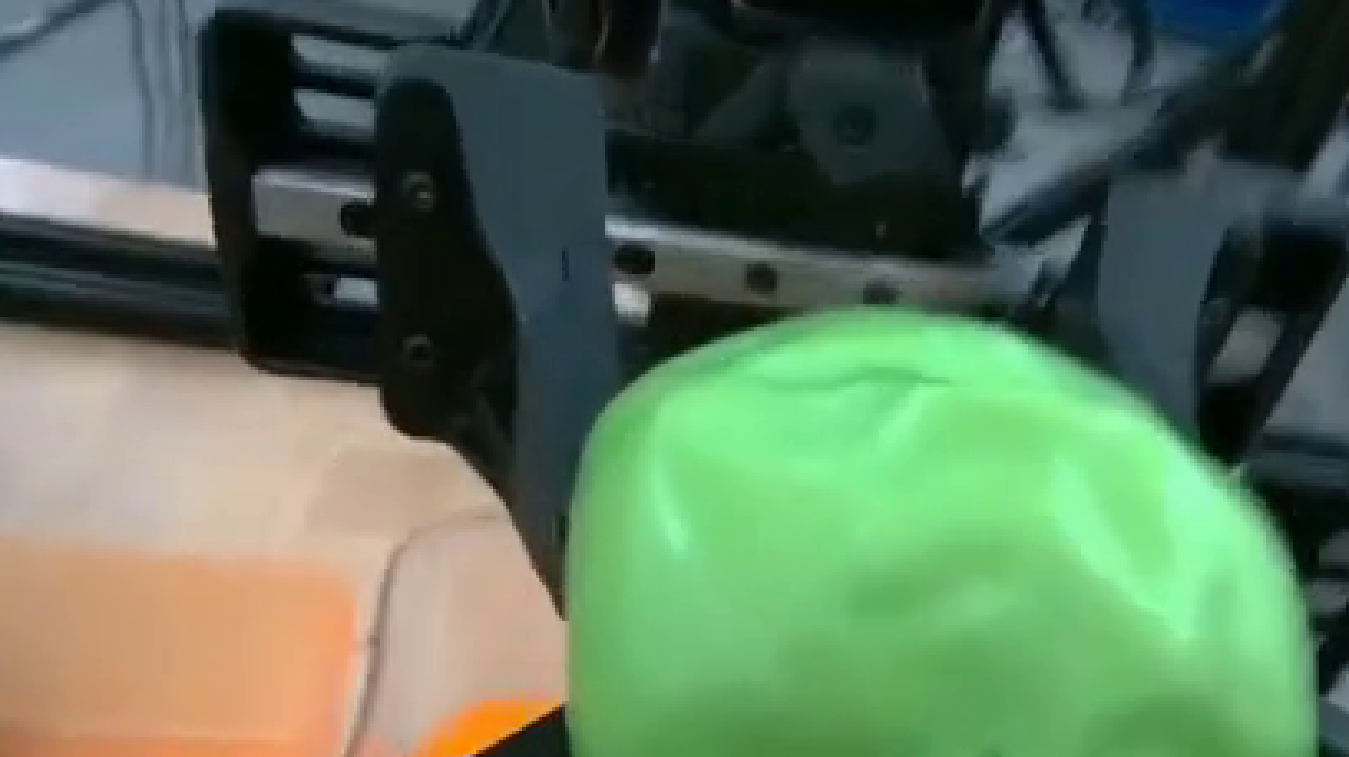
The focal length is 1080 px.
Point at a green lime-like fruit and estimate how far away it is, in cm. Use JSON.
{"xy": [943, 689], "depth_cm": 7.8}
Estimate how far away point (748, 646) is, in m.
0.079
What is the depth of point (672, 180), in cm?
17.8
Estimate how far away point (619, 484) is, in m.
0.088
